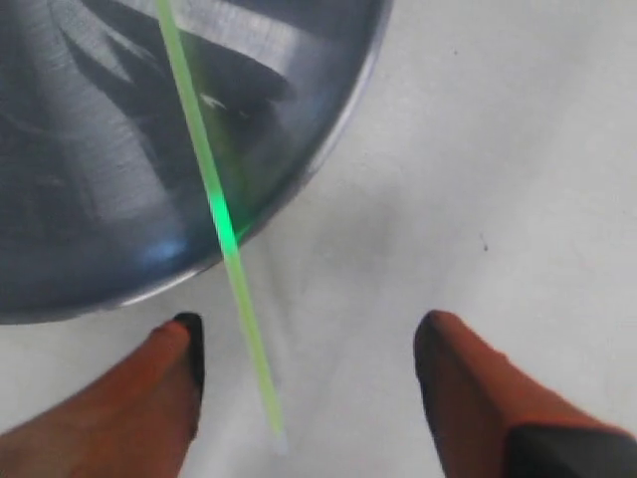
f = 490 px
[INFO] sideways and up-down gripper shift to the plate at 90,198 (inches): left 3 and up 1
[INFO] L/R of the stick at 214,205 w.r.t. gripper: left
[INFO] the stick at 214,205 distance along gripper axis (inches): 2
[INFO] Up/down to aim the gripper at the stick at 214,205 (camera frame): up
